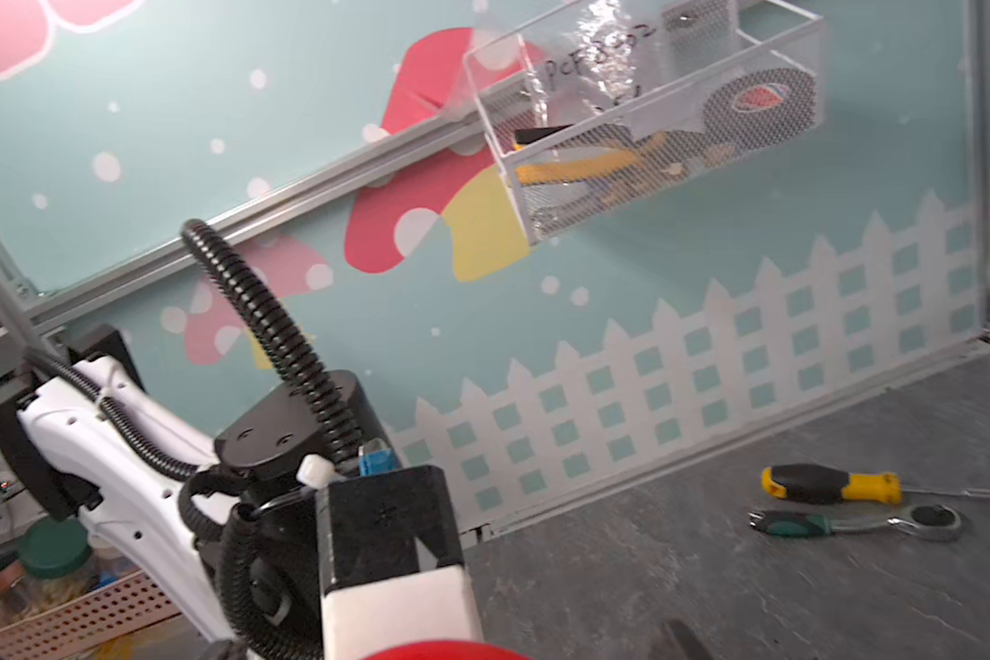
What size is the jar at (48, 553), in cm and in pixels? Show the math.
Physical size ≈ 11.0 cm
Edges: (38, 523), (65, 603)
Size in the image = √((65 − 38)² + (603 − 523)²) = 84 px
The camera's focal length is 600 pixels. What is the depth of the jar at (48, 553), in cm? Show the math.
Distance from the camera = focal length × physical size / size in the image = 600 × 11.0 / 84 = 78.6 cm
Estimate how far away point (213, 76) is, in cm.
58.8
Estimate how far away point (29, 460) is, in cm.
39.4
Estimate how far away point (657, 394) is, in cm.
74.0
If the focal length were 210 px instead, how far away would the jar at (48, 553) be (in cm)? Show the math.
Distance from the camera = focal length × physical size / size in the image = 210 × 11.0 / 84 = 27.5 cm
